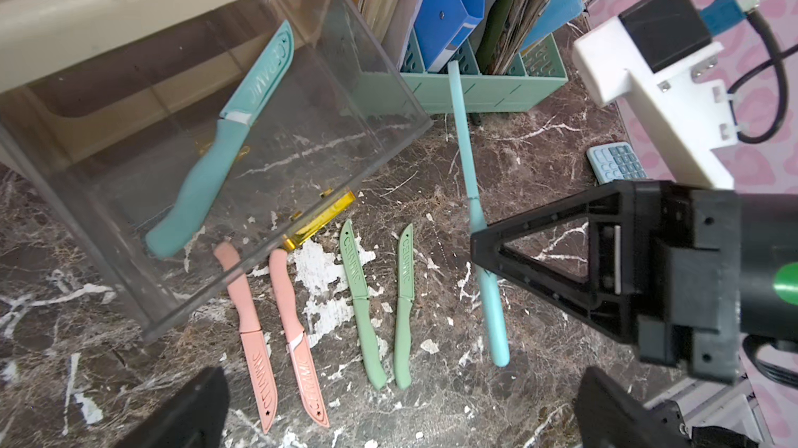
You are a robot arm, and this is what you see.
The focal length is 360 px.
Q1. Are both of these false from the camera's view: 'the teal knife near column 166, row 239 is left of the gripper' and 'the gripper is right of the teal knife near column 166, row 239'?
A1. No.

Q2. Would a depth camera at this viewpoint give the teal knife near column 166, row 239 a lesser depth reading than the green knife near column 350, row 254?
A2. Yes.

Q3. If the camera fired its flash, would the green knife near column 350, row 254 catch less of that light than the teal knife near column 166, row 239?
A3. Yes.

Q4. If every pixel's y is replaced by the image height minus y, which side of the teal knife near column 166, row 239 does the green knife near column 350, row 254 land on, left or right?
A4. Right.

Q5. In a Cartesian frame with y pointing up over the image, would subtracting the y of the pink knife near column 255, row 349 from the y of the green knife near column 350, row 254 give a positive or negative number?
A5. Positive.

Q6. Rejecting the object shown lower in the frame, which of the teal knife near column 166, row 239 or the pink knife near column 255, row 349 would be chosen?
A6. The teal knife.

